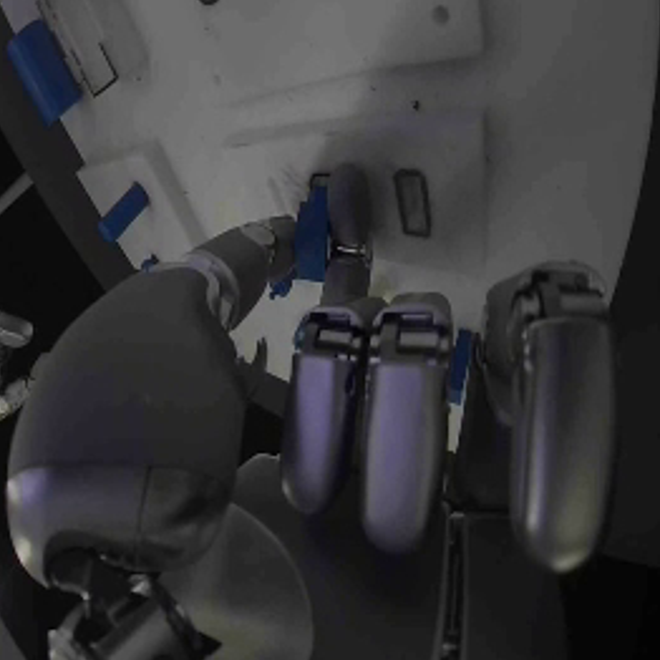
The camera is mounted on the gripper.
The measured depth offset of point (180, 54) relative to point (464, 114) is 1.3 inches.
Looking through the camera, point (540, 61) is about 2.9 inches away.
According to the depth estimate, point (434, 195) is 4.3 inches from the camera.
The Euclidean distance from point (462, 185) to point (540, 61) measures 1.5 inches.
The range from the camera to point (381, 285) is 6.5 inches.
